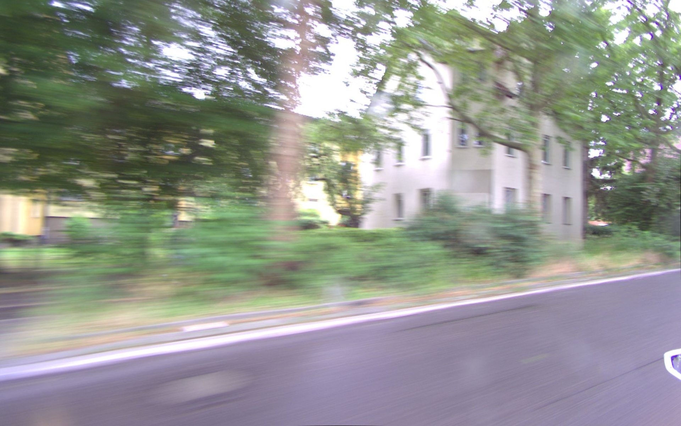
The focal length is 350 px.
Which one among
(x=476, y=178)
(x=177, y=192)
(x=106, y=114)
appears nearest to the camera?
(x=106, y=114)

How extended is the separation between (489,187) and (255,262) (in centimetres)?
1477

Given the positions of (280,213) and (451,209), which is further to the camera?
(451,209)

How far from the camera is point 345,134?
446 inches

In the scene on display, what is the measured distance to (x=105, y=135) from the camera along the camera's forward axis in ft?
33.2

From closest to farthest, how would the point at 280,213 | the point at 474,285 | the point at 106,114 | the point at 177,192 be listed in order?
the point at 280,213
the point at 474,285
the point at 106,114
the point at 177,192

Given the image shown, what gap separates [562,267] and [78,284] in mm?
12083

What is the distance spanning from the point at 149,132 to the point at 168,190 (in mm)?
2313

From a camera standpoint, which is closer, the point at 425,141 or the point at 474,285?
the point at 474,285

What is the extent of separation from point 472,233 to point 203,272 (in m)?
5.71

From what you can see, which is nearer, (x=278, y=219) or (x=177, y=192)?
(x=278, y=219)

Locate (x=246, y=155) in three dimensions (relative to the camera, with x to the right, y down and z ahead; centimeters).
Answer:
(-300, -179, 1086)

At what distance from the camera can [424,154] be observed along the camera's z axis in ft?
62.4

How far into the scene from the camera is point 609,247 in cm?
1180

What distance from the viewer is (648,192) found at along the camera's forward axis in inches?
531

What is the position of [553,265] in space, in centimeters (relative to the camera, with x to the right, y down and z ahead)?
(539, 122, 892)

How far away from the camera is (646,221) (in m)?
14.1

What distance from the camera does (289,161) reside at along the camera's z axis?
621cm

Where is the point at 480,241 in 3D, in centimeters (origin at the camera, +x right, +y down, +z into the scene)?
(302, 54, 765)

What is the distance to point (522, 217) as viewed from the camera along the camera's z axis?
7.81 m

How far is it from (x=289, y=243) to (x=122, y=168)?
7050 mm

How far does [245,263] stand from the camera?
16.5 ft

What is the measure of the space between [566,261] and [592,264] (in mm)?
1453
